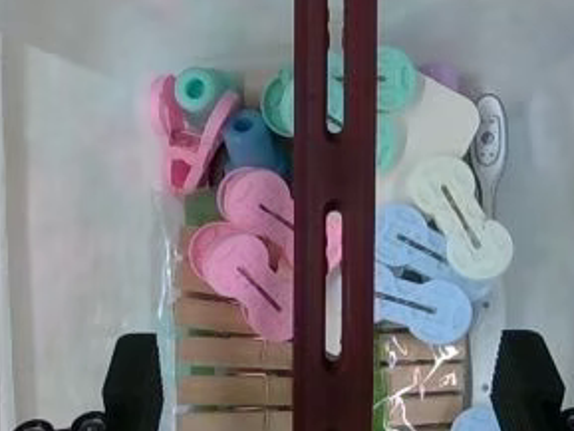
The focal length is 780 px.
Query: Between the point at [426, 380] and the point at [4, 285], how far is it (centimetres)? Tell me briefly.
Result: The straight-line distance between the point at [4, 285] and the point at [426, 380] is 19.1 cm.
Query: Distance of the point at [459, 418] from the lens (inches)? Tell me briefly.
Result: The range from the camera to the point at [459, 418] is 12.7 in.
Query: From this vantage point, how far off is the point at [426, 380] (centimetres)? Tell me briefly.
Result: The distance from the camera to the point at [426, 380] is 32.9 cm.
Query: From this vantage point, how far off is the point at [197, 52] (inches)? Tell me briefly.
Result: The point at [197, 52] is at a depth of 12.2 in.
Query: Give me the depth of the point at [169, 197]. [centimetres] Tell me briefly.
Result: The point at [169, 197] appears at a camera distance of 32.8 cm.
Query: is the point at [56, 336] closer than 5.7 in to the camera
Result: no
